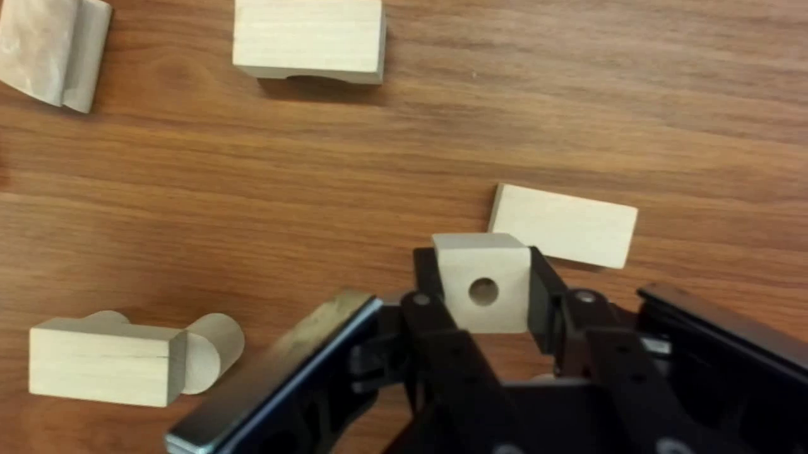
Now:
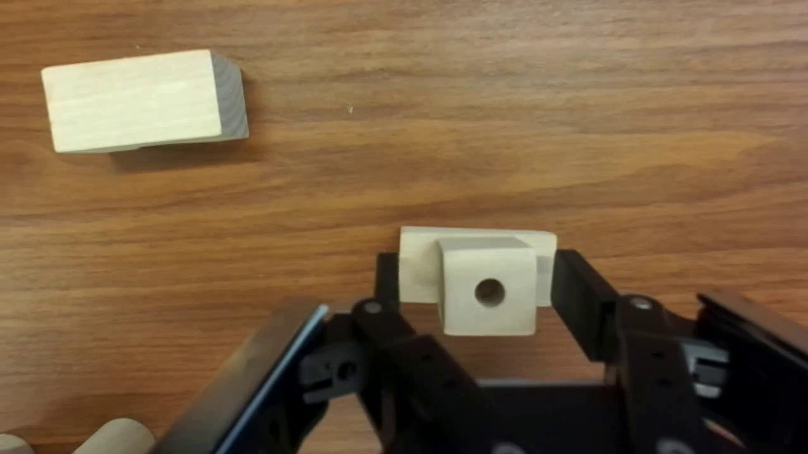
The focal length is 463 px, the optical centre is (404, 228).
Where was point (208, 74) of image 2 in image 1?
[376, 20]
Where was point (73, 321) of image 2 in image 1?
[195, 220]
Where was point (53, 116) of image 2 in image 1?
[237, 34]
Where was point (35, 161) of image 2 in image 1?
[192, 76]
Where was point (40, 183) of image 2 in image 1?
[193, 95]
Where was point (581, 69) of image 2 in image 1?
[679, 71]
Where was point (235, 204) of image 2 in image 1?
[358, 140]
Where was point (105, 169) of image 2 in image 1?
[251, 93]
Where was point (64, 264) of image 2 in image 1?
[198, 169]
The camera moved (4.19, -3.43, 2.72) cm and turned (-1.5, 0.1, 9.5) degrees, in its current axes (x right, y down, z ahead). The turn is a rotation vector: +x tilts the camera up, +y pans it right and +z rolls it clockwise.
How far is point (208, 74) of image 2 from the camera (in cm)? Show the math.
Same point in image 1: (376, 20)
Lens distortion: small
Without the rotation = (376, 20) rotated by (1.5, -0.1, -9.5) degrees = (339, 13)
Parallax in x = 339 - 208 = 131 px
Pixels from centre = 339 - 404 = -65 px
Depth = (focal length * move right - pixels from centre * move ahead) / parallax = (463 * 4.19 - (-65) * 2.72) / 131 = (1939.97 - (-176.8)) / 131 = 2116.77 / 131 = 16.2 cm
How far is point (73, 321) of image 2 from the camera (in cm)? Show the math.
Same point in image 1: (195, 220)
Lens distortion: small
Without the rotation = (195, 220) rotated by (1.5, -0.1, -9.5) degrees = (195, 243)
Parallax in x = 195 - 73 = 122 px
Pixels from centre = 195 - 404 = -209 px
Depth = (focal length * move right - pixels from centre * move ahead) / parallax = (463 * 4.19 - (-209) * 2.72) / 122 = (1939.97 - (-568.48)) / 122 = 2508.45 / 122 = 20.6 cm
